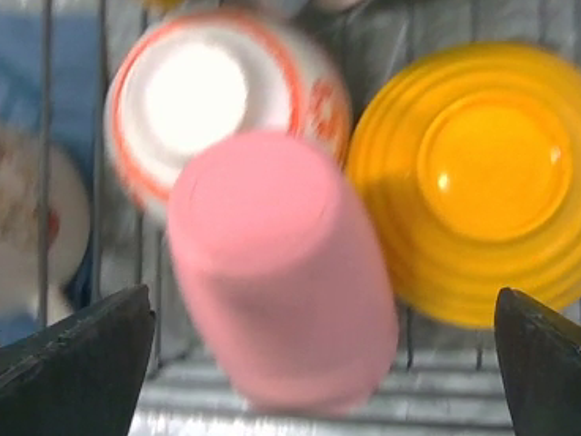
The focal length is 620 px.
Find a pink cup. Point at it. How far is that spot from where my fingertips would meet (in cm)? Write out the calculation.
Where the fingertips would meet: at (319, 304), depth ≈ 14.9 cm
Pink cup: at (278, 266), depth ≈ 18.3 cm
Forward = object depth − fingertip depth = 18.3 − 14.9 = 3.4 cm
Right of the fingertips ≈ -1.3 cm
Down from the fingertips ≈ -0.7 cm
Total distance = √(forward² + right² + down²) = √(3.4² + (-1.3)² + (-0.7)²) = 3.7 cm
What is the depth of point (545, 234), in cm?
23.2
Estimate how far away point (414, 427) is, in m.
0.302
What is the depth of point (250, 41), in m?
0.248
